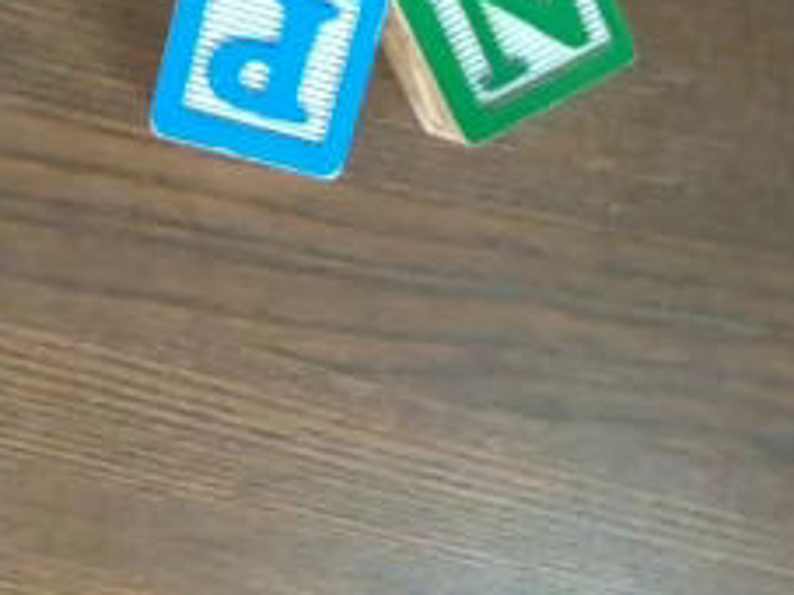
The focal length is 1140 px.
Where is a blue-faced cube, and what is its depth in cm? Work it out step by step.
Location: (278, 19)
Opposite edges: (172, 32), (365, 82)
Size in pixels = √((365 − 172)² + (82 − 32)²) = 199 px
Physical size ≈ 2.9 cm
Depth = focal length × physical size ÷ size in pixels = 1140 × 2.9 ÷ 199 = 16.6 cm
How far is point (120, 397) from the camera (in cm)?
20.9
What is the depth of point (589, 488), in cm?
22.2
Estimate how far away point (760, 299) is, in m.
0.217
